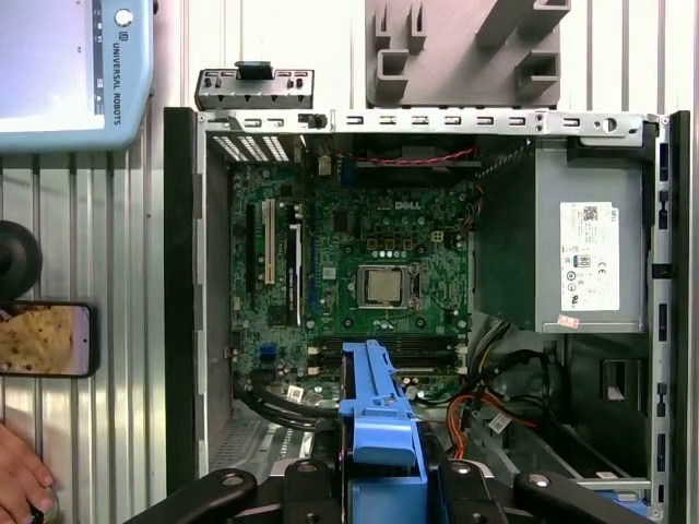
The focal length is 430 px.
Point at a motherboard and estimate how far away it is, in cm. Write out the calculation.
Location: (341, 259)
Endpoints: (232, 281), (468, 281)
Apparent size = 468 - 232 = 236 px
Physical size ≈ 24.2 cm
Distance = focal length * physical size / apparent size = 430 * 24.2 / 236 = 44.1 cm
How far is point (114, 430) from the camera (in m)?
0.46
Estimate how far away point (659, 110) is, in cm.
46.7
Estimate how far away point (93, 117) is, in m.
0.42
